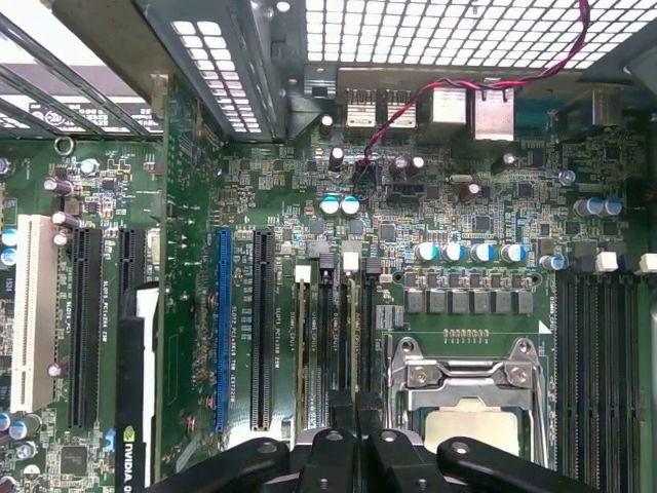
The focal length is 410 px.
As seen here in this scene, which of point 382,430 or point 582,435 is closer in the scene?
point 382,430

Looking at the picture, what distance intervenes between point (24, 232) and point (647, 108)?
0.966 ft

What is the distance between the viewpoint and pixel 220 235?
0.183 m

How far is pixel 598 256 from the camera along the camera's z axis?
18.0 cm

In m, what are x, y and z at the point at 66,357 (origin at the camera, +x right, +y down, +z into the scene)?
(-0.119, 0.048, 0.184)

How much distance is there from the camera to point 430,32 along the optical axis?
0.136m

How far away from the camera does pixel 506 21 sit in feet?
0.426

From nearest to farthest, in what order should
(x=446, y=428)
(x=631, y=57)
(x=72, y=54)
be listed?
(x=72, y=54), (x=631, y=57), (x=446, y=428)

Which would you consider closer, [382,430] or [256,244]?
[382,430]

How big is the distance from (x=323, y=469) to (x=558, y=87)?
0.579ft

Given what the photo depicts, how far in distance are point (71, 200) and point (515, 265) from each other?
0.698 ft

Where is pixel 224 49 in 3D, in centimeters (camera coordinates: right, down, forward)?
(-2.8, -5.6, 11.1)

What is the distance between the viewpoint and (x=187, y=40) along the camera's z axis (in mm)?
106

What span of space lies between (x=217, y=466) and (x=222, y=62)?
0.356 feet

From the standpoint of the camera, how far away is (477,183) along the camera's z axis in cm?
19.5

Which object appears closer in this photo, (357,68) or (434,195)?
(357,68)

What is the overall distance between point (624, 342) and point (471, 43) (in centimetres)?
15.6

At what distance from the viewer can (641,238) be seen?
0.646 feet

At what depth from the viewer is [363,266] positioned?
18.9 centimetres

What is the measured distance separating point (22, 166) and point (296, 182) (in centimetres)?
13.0

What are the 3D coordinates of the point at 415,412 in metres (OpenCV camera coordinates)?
(0.041, 0.073, 0.186)

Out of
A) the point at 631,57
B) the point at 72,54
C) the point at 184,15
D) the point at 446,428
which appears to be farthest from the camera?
the point at 446,428

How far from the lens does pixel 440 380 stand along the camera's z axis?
0.188 metres
